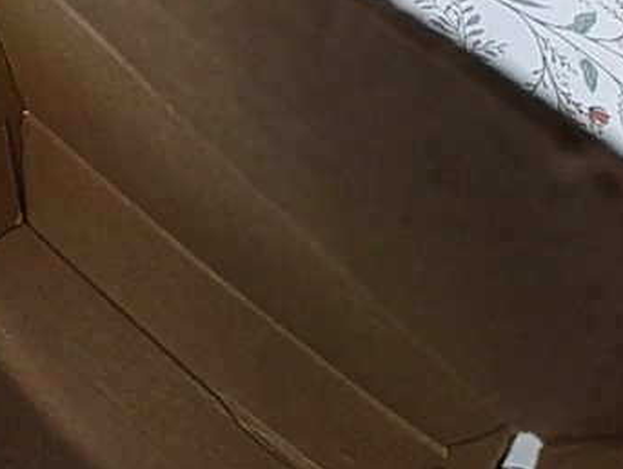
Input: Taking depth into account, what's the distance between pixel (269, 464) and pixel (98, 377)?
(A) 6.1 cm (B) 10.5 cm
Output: A
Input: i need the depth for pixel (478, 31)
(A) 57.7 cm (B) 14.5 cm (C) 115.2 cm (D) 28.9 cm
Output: D
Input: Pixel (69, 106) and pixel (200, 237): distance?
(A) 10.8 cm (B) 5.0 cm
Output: B
